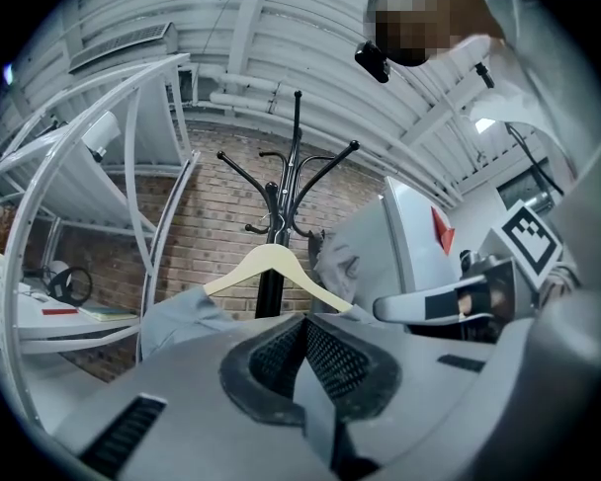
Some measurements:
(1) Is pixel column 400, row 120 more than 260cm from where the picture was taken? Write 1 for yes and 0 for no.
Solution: 0
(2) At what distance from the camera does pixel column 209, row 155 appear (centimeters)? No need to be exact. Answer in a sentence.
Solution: The range from the camera to pixel column 209, row 155 is 90cm.
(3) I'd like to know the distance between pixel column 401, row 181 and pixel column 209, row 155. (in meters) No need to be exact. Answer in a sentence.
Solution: The vector from pixel column 401, row 181 to pixel column 209, row 155 has a length of 2.23m.
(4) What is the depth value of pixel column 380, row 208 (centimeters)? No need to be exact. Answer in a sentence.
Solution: Seen from the camera, pixel column 380, row 208 lies at a depth of 44cm.
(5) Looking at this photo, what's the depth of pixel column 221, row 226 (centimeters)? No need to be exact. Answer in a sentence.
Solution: The distance from the camera to pixel column 221, row 226 is 78cm.
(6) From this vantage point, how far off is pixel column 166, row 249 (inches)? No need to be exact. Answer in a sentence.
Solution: In camera coordinates, pixel column 166, row 249 has a depth of 25in.
